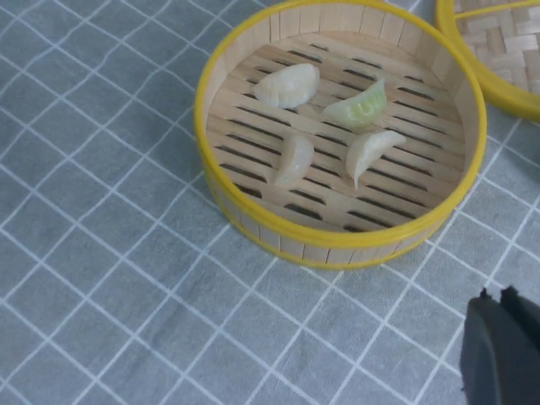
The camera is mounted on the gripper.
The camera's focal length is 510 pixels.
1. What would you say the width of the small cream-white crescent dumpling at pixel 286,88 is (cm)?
Probably around 3.2 centimetres.
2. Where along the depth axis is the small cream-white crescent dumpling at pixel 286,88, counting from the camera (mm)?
410 millimetres.
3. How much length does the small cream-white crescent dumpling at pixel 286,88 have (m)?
Looks like 0.053 metres.
